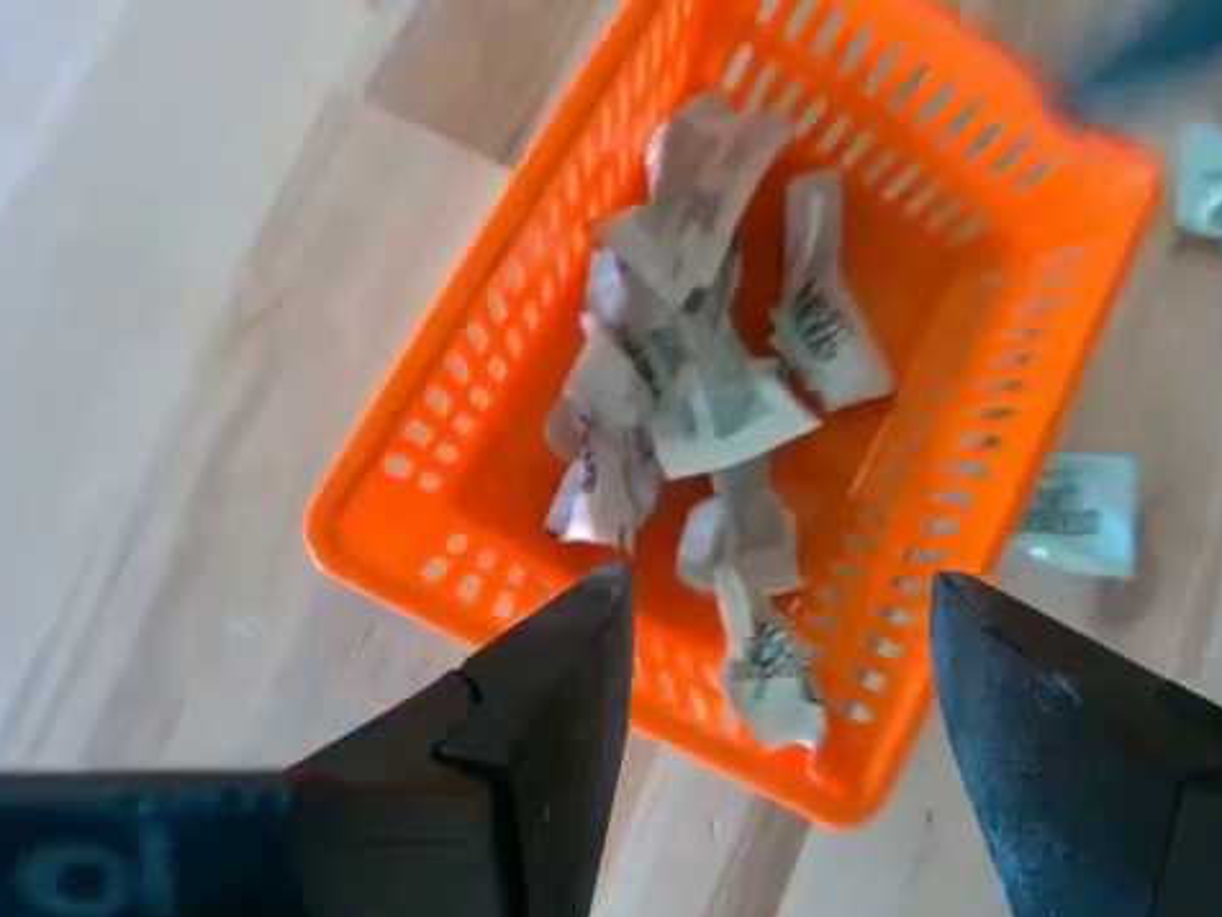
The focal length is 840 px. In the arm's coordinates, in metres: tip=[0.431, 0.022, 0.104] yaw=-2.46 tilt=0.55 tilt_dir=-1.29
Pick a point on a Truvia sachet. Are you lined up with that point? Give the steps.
Truvia sachet: at (1076, 535)
Going straight down, the gripper lands at: (671, 607)
Gap right in the image: about 0.112 m
Gap up in the image: about 0.020 m
Image right, in the arm's axes = (cos(yaw), sin(yaw)) = (cos(-2.46), sin(-2.46)) = (-0.777, -0.630)
Image up, in the arm's axes = (-sin(yaw), cos(yaw)) = (0.630, -0.777)
Move = gap right * image right + gap up * image up = 0.112 * (-0.777, -0.630) + 0.020 * (0.630, -0.777) = (-0.074, -0.086) m
New position = tip + move = (0.431, 0.022) + (-0.074, -0.086) = (0.357, -0.064) m
Length of the move = sqrt((-0.074)^2 + (-0.086)^2) = 0.113 m
Lined up (within 0.02 m)? 0.113 >= 0.02, so no
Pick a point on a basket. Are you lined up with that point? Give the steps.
Basket: at (997, 196)
Going straight down, the gripper lands at: (671, 607)
Gap right in the image: about 0.074 m
Gap up in the image: about 0.099 m
Image right, in the arm's axes = (cos(yaw), sin(yaw)) = (cos(-2.46), sin(-2.46)) = (-0.777, -0.630)
Image up, in the arm's axes = (-sin(yaw), cos(yaw)) = (0.630, -0.777)
Move = gap right * image right + gap up * image up = 0.074 * (-0.777, -0.630) + 0.099 * (0.630, -0.777) = (0.005, -0.124) m
New position = tip + move = (0.431, 0.022) + (0.005, -0.124) = (0.436, -0.102) m
Length of the move = sqrt(0.005^2 + (-0.124)^2) = 0.124 m
Lined up (within 0.02 m)? 0.124 >= 0.02, so no
